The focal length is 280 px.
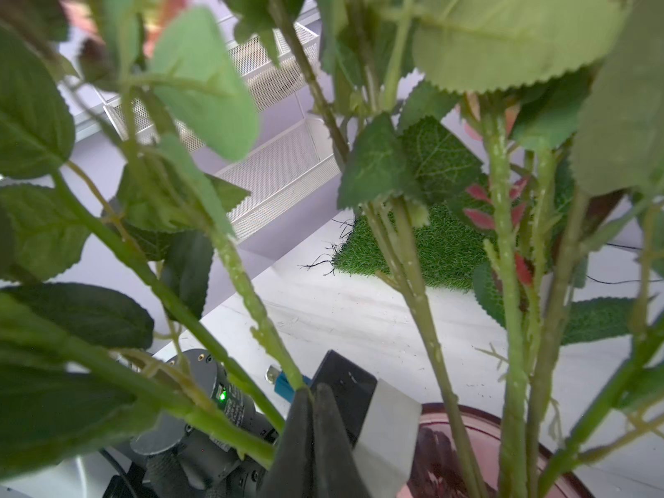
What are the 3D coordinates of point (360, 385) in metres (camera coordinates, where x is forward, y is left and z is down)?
(0.123, -0.012, 0.055)

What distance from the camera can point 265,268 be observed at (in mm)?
694

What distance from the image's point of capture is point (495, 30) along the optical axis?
0.071 meters

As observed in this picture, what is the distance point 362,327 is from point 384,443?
1.183ft

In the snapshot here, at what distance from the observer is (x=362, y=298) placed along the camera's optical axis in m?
0.507

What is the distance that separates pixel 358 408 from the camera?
11.5 cm

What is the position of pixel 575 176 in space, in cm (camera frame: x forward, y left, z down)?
(8.2, -6.6, -1.8)

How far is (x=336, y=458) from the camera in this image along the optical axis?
0.065 metres

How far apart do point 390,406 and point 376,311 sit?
0.366 meters

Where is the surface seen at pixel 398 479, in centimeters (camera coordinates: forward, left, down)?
(10.3, -2.3, 7.7)

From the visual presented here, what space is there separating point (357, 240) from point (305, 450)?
52.2cm

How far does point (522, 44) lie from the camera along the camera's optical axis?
70mm

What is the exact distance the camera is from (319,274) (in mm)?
589

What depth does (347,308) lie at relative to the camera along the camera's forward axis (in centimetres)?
50.0

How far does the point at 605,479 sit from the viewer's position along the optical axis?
0.273 metres
